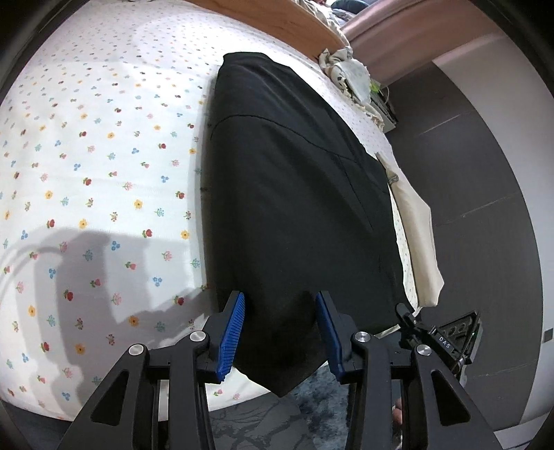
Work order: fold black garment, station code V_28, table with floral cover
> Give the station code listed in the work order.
V_28
> Is the distance from the camera to the crumpled pale cloth at column 350, row 73 greater than the distance to the spot at column 419, row 235? Return a boolean.
True
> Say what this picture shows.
A wide-angle view shows gripper fingers with blue tips at the edge of a black fabric item lying on a table covered in a white, flower-patterned cloth.
> For this photo, is the large black garment at column 294, row 194 or the point at column 279, row 370 closer to the camera?
The point at column 279, row 370.
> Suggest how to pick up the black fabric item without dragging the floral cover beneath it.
pinch a loose edge and lift gently
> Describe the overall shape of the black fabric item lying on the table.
long, roughly rectangular
